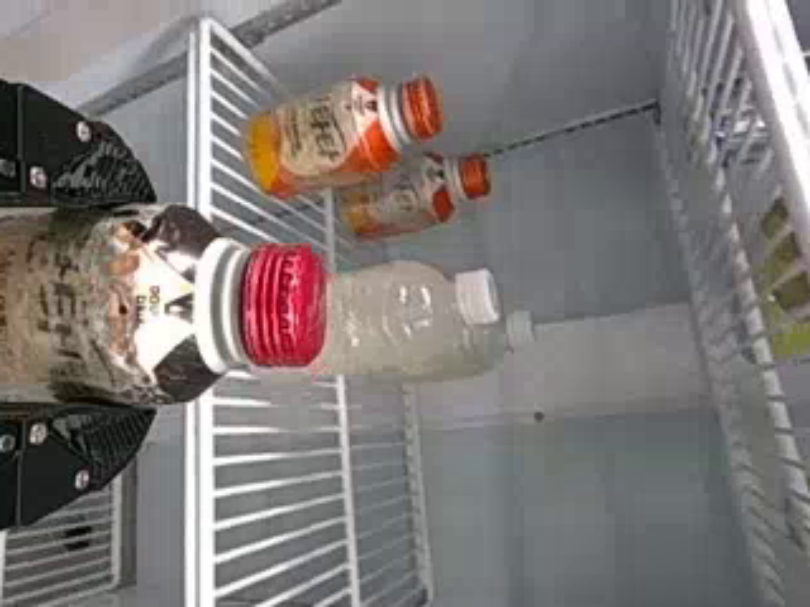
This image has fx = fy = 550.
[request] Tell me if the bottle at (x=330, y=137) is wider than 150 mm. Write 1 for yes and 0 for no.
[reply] 0
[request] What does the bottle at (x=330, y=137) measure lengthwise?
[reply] Maybe 134 mm.
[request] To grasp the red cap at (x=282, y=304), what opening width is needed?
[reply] About 26 mm.
